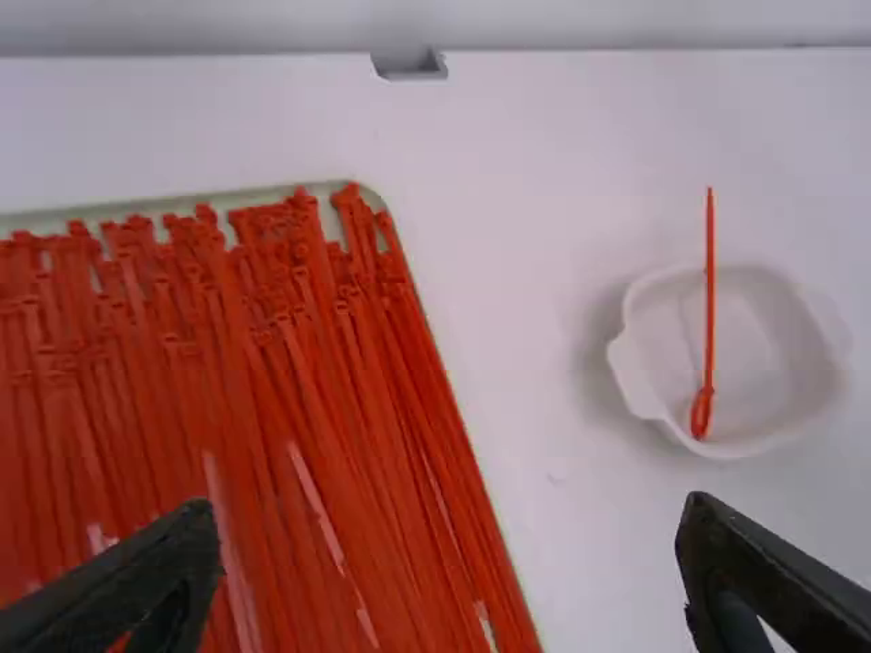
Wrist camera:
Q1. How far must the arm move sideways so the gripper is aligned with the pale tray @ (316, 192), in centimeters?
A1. left 9.3 cm

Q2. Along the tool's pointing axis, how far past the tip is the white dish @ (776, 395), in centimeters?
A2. about 29.5 cm

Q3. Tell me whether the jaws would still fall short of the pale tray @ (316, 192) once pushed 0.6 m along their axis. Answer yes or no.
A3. no

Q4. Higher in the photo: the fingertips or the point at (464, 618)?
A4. the fingertips

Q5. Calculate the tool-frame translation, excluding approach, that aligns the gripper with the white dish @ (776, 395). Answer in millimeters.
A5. right 269 mm, down 164 mm

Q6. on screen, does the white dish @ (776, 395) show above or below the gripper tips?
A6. above

